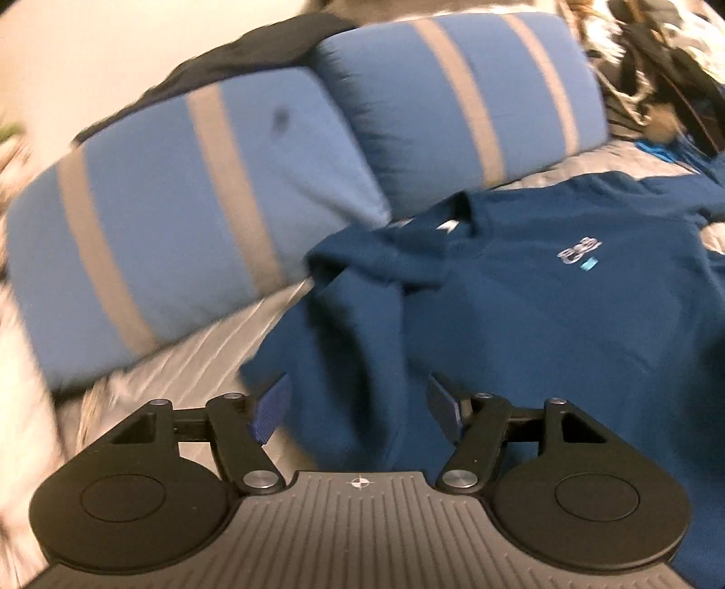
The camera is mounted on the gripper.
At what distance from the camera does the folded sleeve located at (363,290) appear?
31.4 centimetres
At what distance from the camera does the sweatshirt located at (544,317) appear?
26.8 centimetres
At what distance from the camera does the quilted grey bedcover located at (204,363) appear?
38.9 centimetres
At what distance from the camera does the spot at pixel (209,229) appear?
38.4 centimetres
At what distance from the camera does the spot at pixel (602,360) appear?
20.9 centimetres
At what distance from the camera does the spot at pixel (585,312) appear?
25.7 centimetres
